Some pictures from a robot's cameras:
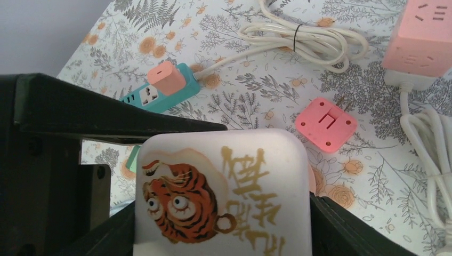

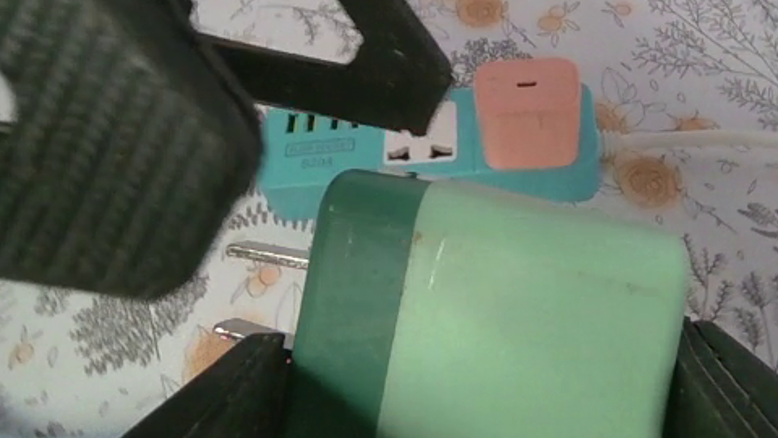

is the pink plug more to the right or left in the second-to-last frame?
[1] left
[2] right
[2]
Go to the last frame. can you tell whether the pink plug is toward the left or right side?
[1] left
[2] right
[2]
